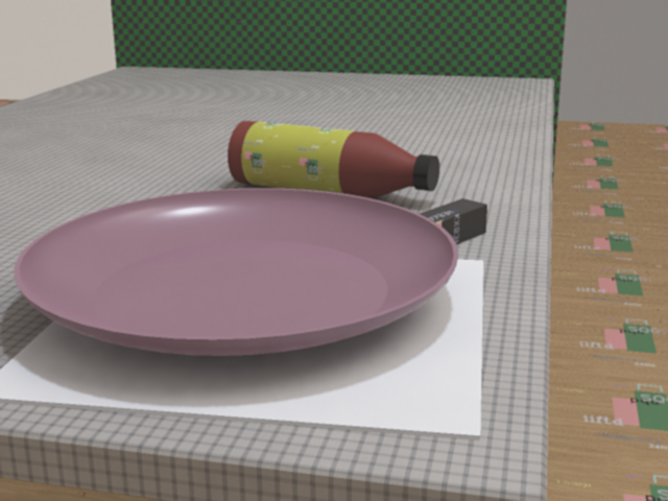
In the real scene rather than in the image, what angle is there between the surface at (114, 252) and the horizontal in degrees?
25°
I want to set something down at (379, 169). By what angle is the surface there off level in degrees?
80°
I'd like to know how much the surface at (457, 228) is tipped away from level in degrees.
90°
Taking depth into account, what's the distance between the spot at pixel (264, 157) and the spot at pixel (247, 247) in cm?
16.5cm
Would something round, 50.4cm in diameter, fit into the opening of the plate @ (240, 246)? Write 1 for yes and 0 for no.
0
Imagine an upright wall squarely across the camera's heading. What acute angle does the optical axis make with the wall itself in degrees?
70°
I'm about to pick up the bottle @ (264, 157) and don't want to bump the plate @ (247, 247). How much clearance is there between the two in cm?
7.8cm
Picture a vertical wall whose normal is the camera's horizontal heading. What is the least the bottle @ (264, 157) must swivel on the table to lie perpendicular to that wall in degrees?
64°
